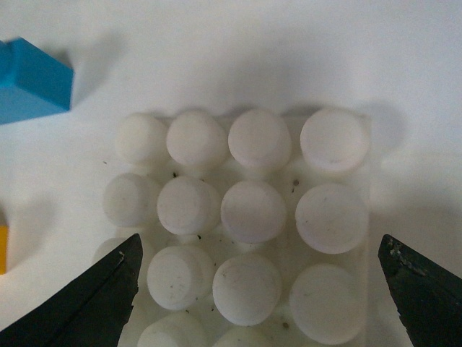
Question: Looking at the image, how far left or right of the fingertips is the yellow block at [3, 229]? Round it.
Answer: Left by 7 in.

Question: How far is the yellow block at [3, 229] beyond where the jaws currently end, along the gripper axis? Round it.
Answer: 3 in.

